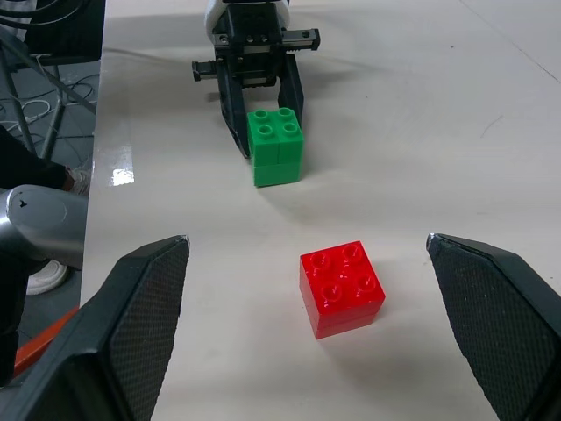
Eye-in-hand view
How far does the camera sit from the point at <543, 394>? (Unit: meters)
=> Approx. 0.061m
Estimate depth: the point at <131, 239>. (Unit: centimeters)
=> Approx. 21.3cm
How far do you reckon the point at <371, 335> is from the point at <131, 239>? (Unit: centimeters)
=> Approx. 15.0cm
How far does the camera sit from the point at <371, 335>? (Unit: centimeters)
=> Approx. 17.2cm
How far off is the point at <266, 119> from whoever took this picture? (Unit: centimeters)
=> Approx. 21.0cm
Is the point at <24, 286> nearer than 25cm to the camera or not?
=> No
